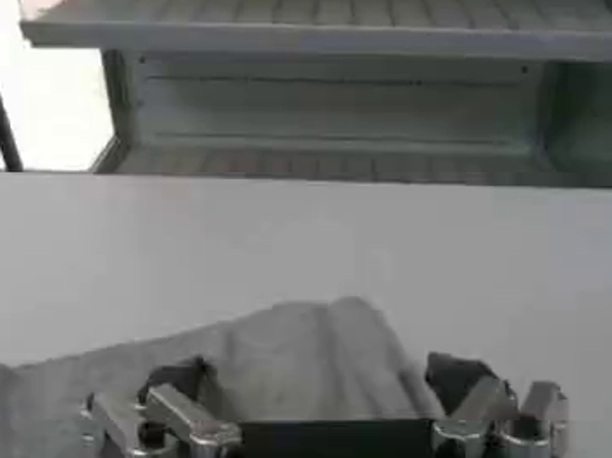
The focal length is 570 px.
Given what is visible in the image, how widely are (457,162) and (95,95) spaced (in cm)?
96.6

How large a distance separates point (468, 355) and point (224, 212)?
14.0cm

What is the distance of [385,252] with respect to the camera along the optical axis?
0.268 m

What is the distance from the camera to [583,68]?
108.3cm

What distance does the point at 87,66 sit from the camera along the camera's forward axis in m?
1.502

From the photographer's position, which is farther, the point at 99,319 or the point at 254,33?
the point at 254,33

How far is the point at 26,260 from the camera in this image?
0.261 meters

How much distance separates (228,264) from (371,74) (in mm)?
1026

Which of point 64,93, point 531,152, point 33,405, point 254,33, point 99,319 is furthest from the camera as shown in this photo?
point 64,93

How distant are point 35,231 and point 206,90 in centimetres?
103.3

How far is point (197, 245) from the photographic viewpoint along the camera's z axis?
0.271 meters

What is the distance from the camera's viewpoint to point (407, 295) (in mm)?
245

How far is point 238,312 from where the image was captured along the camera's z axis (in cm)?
23.5

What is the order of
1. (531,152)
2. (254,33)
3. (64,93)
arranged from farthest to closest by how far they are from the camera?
(64,93)
(531,152)
(254,33)

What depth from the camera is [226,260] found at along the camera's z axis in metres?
0.262

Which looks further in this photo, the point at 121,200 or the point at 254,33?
the point at 254,33

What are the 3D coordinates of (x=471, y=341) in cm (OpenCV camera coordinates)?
(6.5, 4.5, 22.4)

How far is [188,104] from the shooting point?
1.284m

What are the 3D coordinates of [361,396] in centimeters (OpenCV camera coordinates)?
(2.0, 6.0, 20.2)

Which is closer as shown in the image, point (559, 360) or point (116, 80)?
point (559, 360)

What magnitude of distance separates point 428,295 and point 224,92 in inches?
42.99

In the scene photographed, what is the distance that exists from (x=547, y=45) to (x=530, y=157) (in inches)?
19.46

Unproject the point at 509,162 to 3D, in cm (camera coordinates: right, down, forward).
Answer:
(43.2, -14.0, 121.8)
